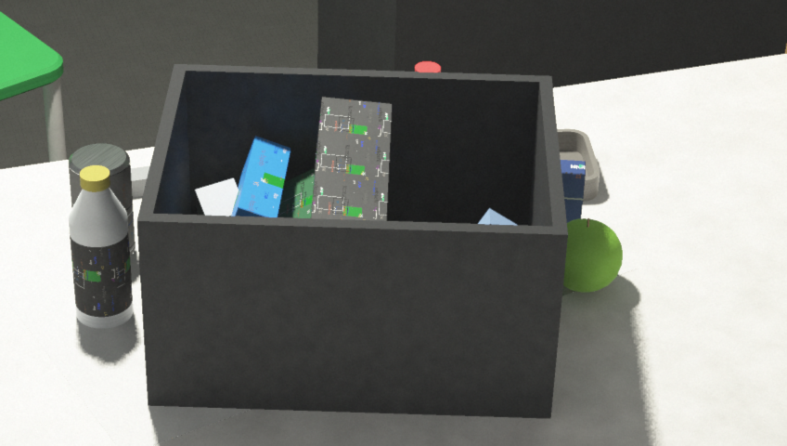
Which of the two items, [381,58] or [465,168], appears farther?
[381,58]

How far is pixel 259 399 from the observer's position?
186.2 cm

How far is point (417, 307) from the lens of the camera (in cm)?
179.6

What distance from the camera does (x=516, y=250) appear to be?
1.757 m

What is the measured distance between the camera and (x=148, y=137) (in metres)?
3.634

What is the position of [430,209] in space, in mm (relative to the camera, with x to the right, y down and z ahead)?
(40, -15, 2077)

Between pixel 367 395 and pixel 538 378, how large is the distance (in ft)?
0.553

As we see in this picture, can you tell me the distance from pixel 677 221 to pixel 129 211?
0.627 metres

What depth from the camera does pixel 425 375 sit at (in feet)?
6.043

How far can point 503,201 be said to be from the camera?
206.9 centimetres

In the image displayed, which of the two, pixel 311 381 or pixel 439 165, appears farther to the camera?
pixel 439 165

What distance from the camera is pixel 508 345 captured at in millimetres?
1819

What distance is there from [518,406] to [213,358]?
0.303 metres

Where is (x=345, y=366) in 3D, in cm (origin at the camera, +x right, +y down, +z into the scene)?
(-4.7, 14.0, 183.7)

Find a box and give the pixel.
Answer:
[262,179]

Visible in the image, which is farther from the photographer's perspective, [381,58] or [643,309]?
[381,58]

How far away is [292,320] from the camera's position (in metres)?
1.807

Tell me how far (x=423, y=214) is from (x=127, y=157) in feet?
1.080
